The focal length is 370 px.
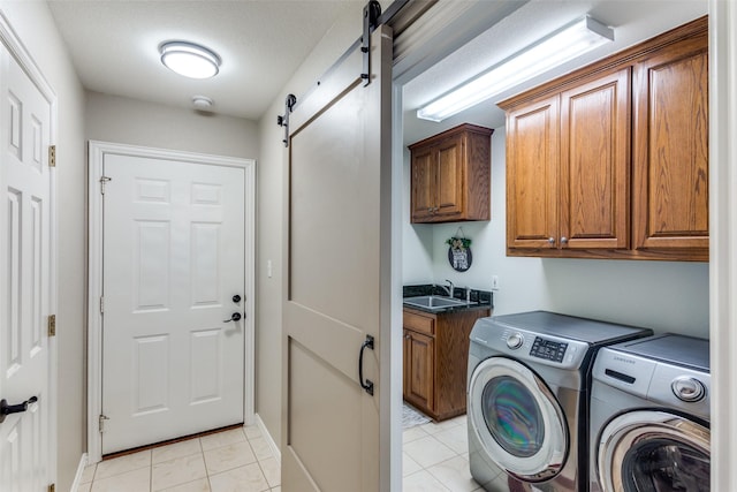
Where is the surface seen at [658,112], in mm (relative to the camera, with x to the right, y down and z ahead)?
(1322, -610, 1707)

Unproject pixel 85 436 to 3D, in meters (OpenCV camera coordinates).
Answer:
(-1.76, 1.18, 2.33)

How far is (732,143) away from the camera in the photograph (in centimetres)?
49

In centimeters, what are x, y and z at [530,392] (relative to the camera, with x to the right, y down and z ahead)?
(82, 74, 190)

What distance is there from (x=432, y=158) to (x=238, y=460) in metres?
2.75

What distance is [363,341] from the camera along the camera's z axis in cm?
120

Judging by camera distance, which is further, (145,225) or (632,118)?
(145,225)

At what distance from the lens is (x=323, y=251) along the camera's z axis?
1.51 meters

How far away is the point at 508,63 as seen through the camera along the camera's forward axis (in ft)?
6.09

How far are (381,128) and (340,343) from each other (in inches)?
29.9

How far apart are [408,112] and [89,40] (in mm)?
1817

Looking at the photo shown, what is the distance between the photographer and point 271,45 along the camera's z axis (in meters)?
1.82

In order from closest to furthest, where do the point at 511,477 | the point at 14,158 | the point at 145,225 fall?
the point at 14,158 → the point at 511,477 → the point at 145,225

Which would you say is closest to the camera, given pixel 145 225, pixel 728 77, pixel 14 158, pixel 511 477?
pixel 728 77

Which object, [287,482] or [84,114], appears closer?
[287,482]

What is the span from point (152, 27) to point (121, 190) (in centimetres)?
117

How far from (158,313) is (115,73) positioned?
1491 millimetres

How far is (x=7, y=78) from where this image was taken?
112 cm

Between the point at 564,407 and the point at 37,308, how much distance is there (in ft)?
7.43

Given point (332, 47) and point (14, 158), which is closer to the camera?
point (14, 158)

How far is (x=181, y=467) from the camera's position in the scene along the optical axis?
7.51 ft

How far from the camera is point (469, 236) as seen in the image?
3.40 meters

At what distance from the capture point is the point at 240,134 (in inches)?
110
